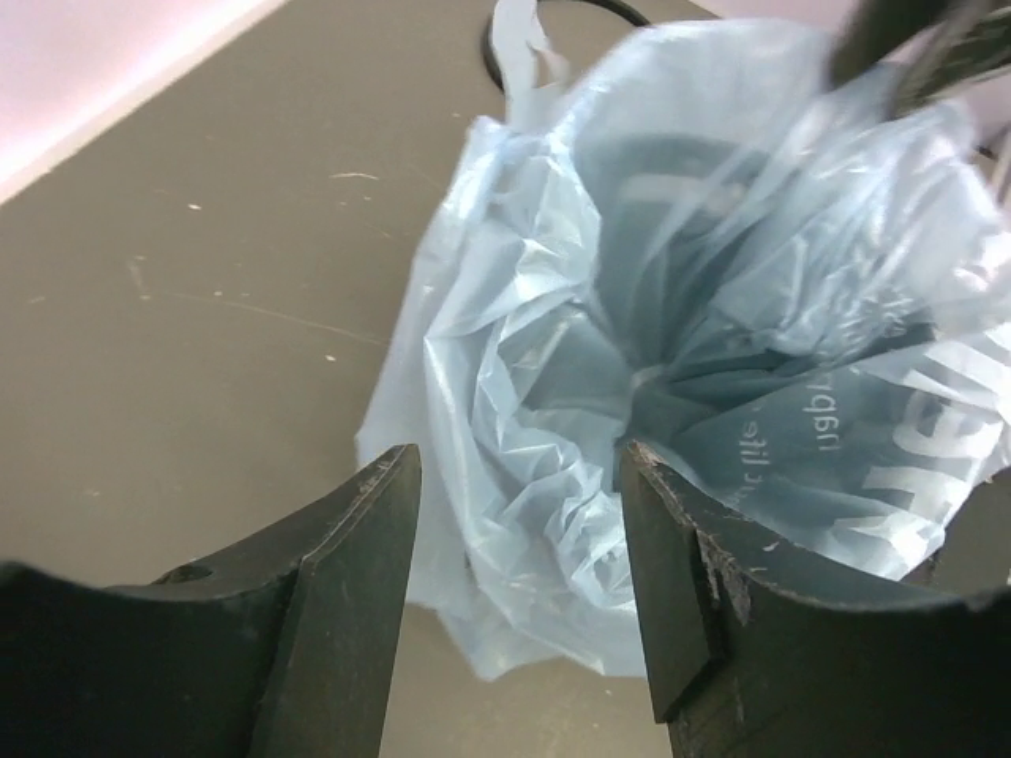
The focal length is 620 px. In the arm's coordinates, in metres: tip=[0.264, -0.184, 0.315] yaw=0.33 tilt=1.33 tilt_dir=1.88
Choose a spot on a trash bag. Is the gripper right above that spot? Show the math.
Trash bag: pixel (697, 256)
Spot straight below the gripper: (503, 523)
Gap right in the picture ≈ 0.096 m
Gap up in the picture ≈ 0.142 m
Picture right, in the arm's axes = (cos(yaw), sin(yaw)) = (cos(0.33), sin(0.33)) = (0.946, 0.324)
Picture up, in the arm's axes = (-sin(yaw), cos(yaw)) = (-0.324, 0.946)
Move = gap right × picture right + gap up × picture up = 0.096 × (0.946, 0.324) + 0.142 × (-0.324, 0.946) = (0.045, 0.165) m
Goal = tip + move = (0.264, -0.184) + (0.045, 0.165) = (0.309, -0.019) m
Distance to move = √(0.045² + 0.165²) = 0.171 m
Lined up (within 0.02 m)? 0.171 ≥ 0.02, so no
